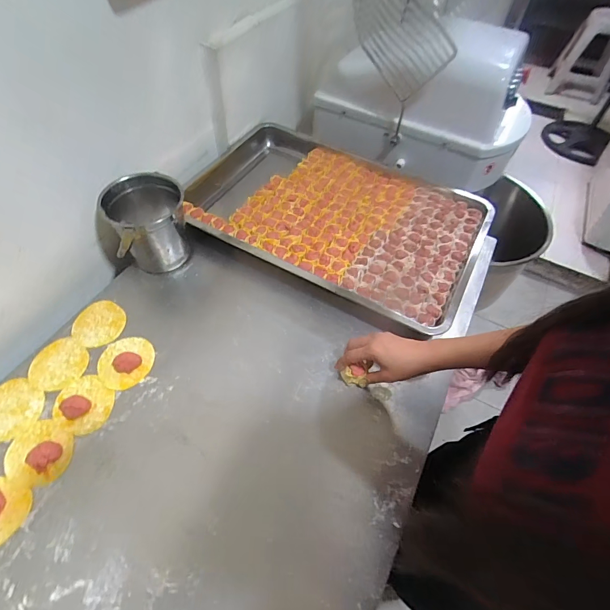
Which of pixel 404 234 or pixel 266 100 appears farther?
pixel 266 100

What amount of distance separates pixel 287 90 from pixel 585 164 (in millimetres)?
1738

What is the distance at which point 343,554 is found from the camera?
17.52 inches

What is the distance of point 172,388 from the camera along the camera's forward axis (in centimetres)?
55.0

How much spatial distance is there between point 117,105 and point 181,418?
58.8 centimetres

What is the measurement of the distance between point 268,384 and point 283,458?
0.361 feet

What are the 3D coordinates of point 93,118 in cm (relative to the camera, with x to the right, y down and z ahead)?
(-39.6, -34.9, 67.9)

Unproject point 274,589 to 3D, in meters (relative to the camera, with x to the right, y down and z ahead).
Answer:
(-0.035, 0.333, 0.424)

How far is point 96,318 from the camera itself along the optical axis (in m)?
0.616

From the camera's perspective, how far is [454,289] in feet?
2.113

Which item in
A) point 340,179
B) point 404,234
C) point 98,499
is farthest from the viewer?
point 340,179

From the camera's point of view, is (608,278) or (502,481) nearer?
(502,481)

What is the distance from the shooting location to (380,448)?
20.49 inches

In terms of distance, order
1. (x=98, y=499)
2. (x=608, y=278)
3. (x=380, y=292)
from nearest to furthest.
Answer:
(x=98, y=499) → (x=380, y=292) → (x=608, y=278)

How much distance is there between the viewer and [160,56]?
25.93 inches

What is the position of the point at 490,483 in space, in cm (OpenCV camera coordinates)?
(12.5, 12.1, 24.5)

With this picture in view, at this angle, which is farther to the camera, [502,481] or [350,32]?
[350,32]

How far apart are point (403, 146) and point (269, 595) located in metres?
0.899

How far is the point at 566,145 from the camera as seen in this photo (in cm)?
206.6

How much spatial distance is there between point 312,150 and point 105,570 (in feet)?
2.735

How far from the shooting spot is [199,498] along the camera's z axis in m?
0.470

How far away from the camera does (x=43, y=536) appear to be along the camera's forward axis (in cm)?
44.2

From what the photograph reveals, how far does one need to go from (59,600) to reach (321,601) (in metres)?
0.294
